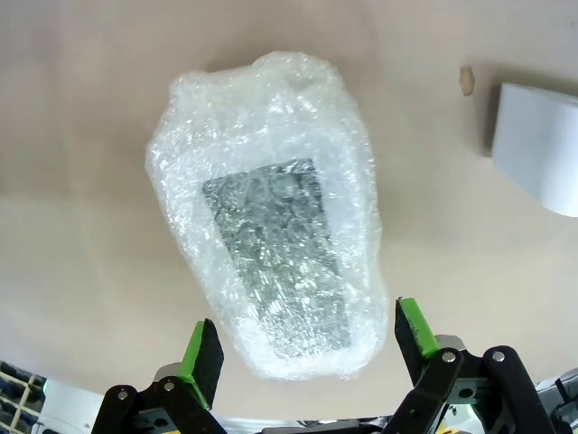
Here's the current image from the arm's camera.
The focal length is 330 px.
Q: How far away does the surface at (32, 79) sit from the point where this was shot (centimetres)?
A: The camera is 12.8 cm from the surface at (32, 79).
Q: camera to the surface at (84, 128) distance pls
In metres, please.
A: The surface at (84, 128) sits about 0.147 m away.
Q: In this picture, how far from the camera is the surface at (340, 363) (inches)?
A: Roughly 6.9 in from the viewpoint.
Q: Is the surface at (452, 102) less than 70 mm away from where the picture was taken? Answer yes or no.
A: no
